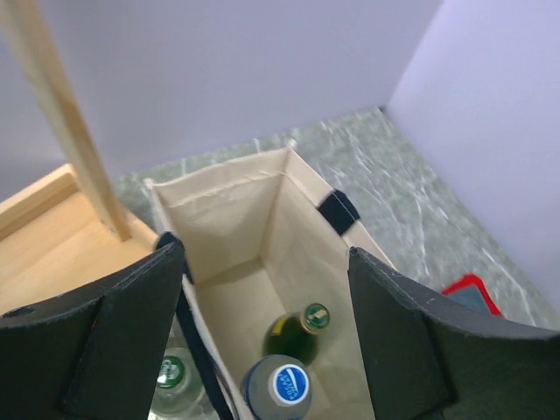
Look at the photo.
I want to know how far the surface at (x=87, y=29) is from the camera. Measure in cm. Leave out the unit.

38.5

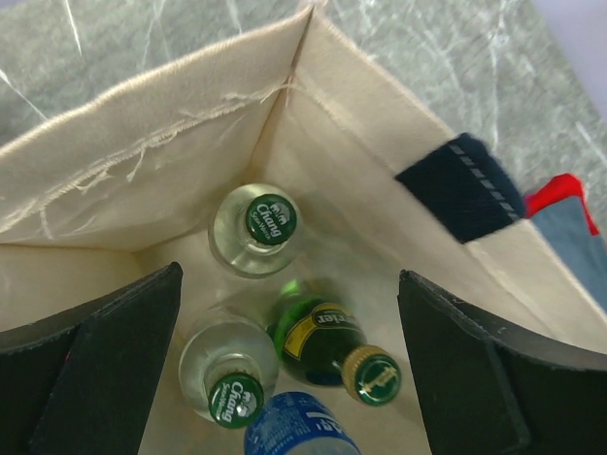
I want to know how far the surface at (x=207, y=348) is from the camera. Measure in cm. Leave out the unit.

22.1

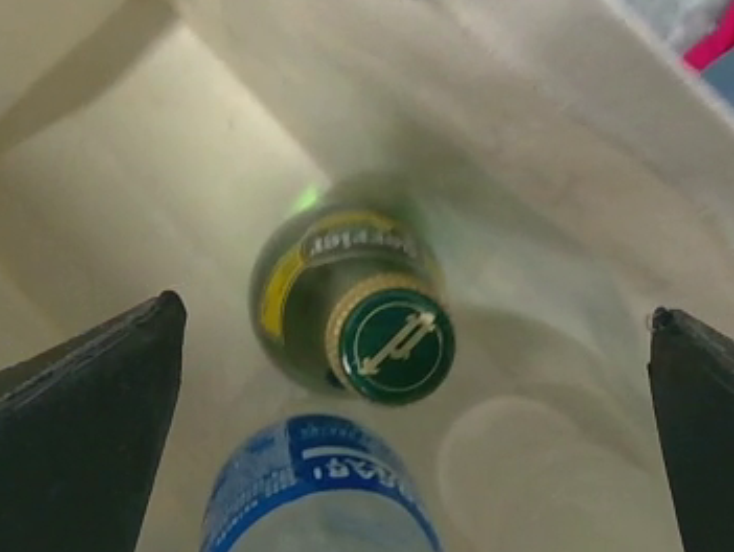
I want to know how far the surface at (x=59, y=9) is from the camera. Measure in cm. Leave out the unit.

26.9

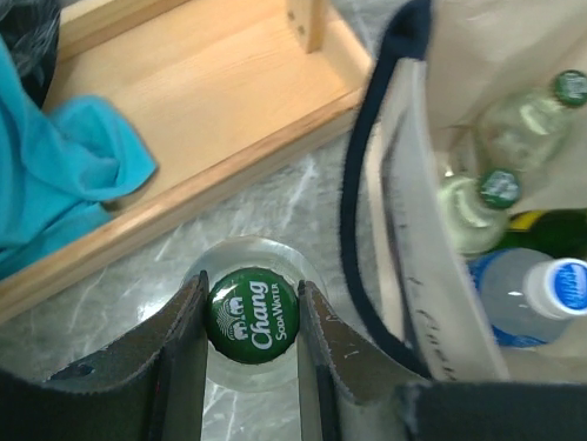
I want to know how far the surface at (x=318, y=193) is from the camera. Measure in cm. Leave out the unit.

46.5

